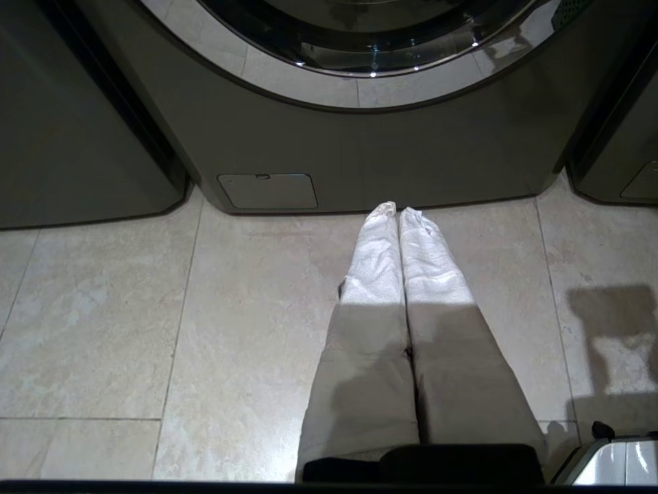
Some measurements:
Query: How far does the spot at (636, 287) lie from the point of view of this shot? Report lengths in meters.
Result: 0.739 meters
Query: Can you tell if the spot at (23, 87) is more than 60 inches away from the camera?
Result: no
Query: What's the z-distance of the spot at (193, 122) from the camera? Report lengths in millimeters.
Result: 647 millimeters
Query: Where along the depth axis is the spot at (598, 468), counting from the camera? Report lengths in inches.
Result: 17.0 inches
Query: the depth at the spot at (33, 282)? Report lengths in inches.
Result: 34.9 inches
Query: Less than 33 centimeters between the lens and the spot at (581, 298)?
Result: no
